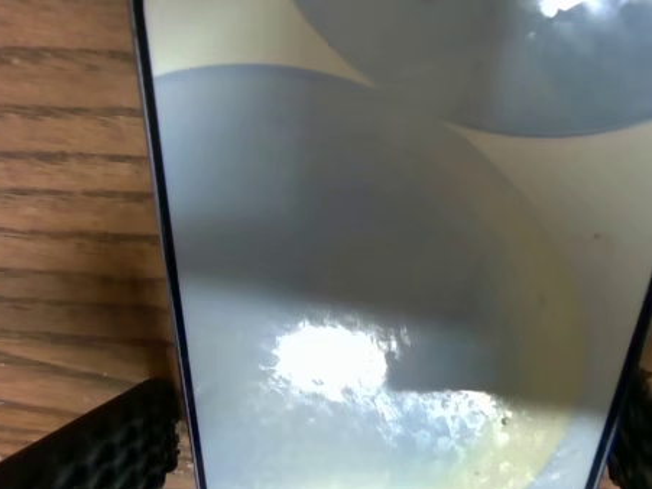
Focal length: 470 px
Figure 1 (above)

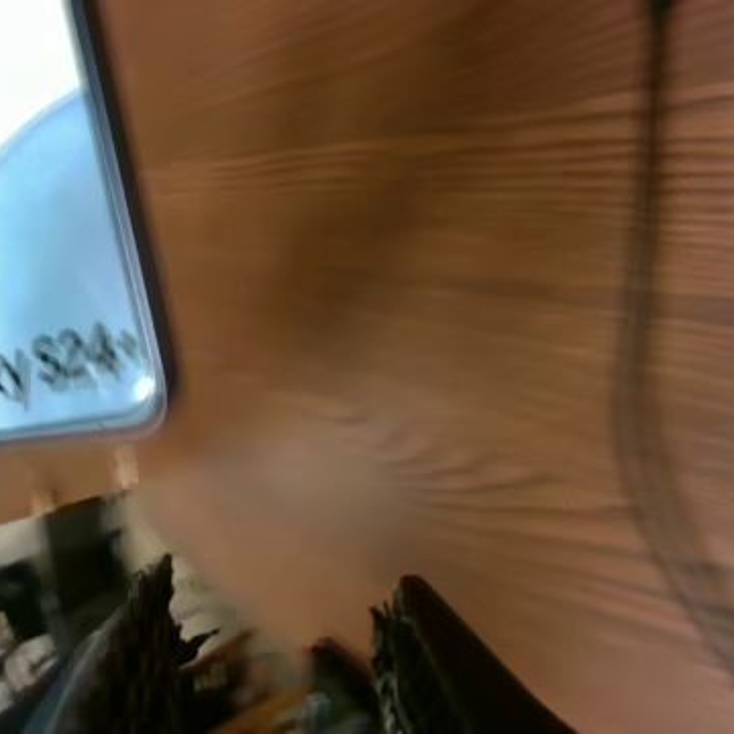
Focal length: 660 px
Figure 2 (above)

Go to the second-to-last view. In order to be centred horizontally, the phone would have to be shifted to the left.
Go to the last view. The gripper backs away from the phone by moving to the right.
